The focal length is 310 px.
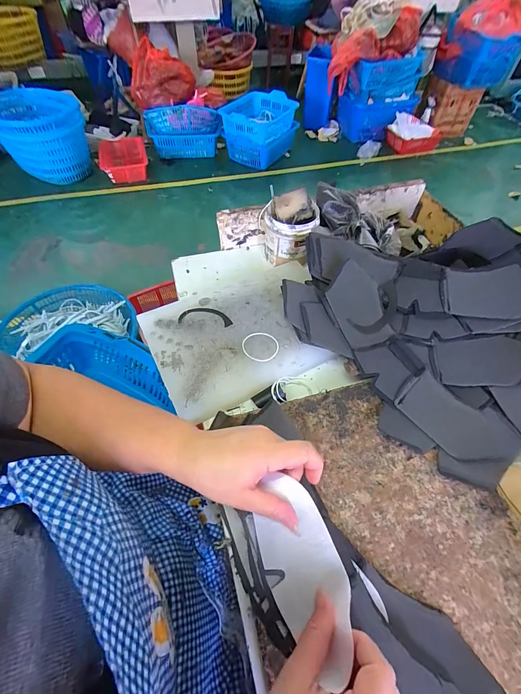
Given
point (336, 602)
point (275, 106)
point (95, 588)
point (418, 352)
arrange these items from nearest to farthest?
1. point (95, 588)
2. point (336, 602)
3. point (418, 352)
4. point (275, 106)

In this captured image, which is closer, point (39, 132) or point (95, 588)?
point (95, 588)

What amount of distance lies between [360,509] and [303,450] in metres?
0.135

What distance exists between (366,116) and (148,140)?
160.5 centimetres

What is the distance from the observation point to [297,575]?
26.6cm

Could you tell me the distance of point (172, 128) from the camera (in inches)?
78.95

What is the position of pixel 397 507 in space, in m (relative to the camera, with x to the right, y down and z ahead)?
(0.150, 0.176, 0.343)

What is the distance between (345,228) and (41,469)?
552 mm

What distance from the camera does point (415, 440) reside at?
1.254 feet

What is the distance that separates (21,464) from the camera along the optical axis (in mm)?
198

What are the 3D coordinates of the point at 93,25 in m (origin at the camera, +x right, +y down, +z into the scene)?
(-0.941, -1.814, 1.765)

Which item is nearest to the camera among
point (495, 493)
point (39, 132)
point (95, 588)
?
point (95, 588)

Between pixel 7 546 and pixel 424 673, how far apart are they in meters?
0.317

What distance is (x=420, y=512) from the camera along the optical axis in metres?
0.341

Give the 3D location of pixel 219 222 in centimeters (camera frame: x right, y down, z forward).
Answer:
(-7.5, -22.7, 56.9)

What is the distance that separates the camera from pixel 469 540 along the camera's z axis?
32.6 cm

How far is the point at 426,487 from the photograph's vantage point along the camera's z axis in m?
0.356

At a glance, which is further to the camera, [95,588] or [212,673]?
[212,673]

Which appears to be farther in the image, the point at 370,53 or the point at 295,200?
the point at 370,53

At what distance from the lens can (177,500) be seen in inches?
16.11

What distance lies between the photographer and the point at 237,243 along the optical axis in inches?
24.20

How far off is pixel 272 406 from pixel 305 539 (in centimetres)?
14.0

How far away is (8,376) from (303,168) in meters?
2.578
